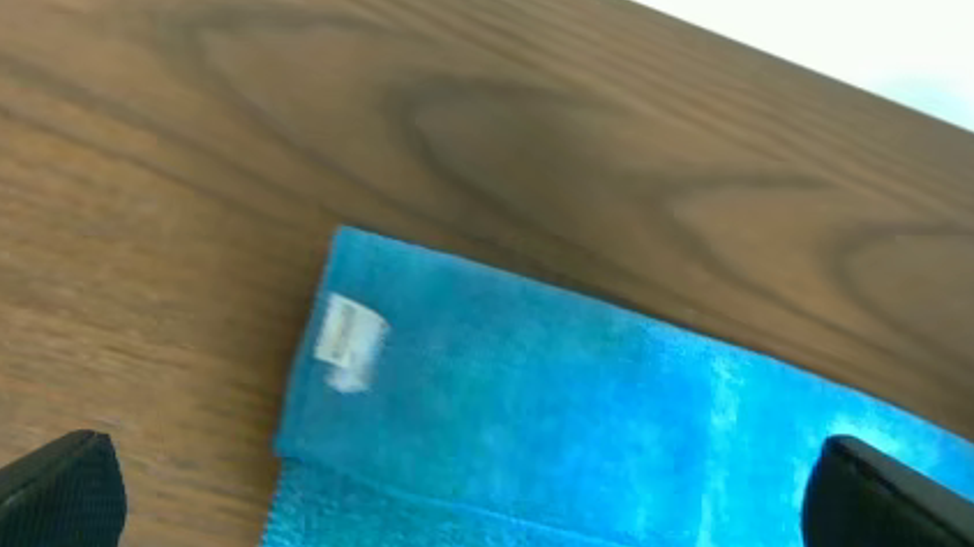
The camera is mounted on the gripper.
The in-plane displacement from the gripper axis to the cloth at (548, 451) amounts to 1.2 inches right and 4.4 inches down.
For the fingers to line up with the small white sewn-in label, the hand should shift 1.3 inches left.
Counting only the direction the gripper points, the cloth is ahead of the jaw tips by 4.7 inches.
